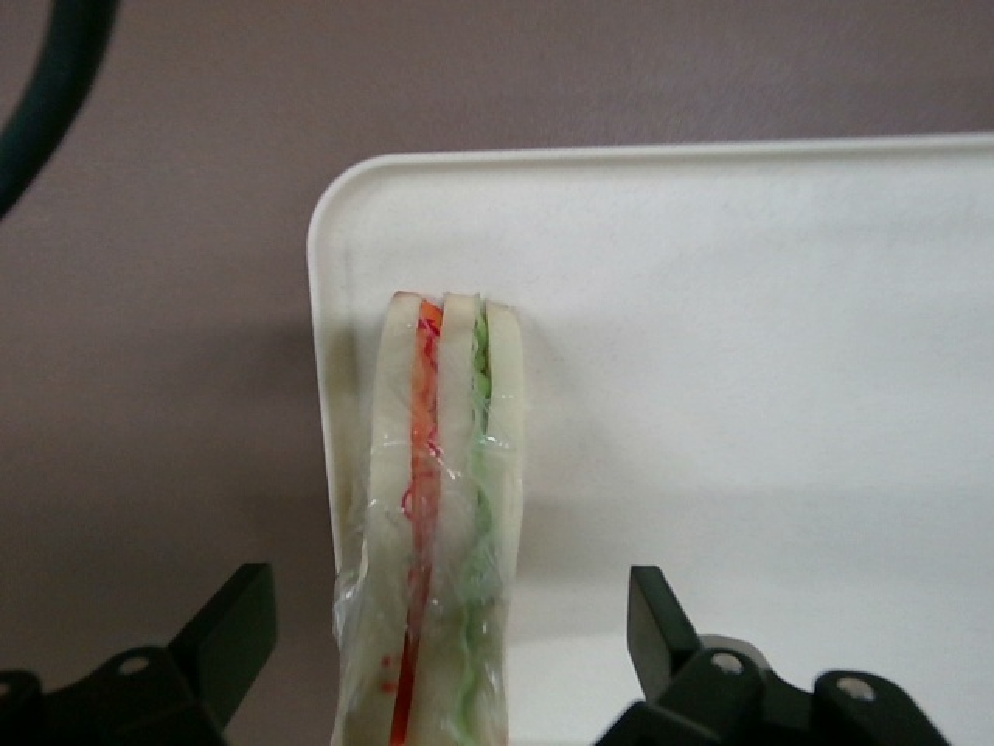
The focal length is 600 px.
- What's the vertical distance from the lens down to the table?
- 22.8 centimetres
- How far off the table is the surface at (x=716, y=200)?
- 0.0 centimetres
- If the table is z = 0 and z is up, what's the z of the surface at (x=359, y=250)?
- 0.0 centimetres
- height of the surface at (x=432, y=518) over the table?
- 6.7 centimetres
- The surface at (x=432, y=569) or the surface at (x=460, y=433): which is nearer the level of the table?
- the surface at (x=460, y=433)
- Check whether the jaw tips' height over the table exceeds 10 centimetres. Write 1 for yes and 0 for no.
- 0
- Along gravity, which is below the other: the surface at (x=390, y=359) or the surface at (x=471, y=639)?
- the surface at (x=390, y=359)
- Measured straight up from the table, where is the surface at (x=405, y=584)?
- 7.9 centimetres
